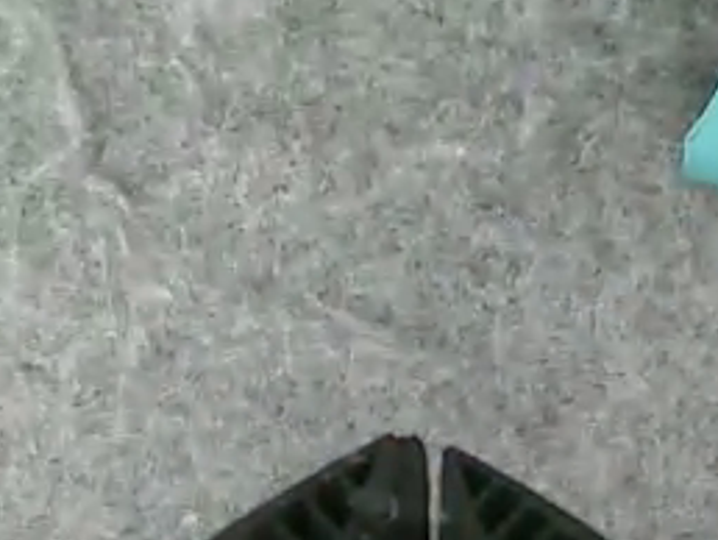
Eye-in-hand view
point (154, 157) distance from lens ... 24 cm.
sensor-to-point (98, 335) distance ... 25 cm.
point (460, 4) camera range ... 23 cm.
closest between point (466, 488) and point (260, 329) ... Point (466, 488).
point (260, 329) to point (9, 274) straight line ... 5 cm.
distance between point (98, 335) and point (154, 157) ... 4 cm.
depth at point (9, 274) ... 25 cm.
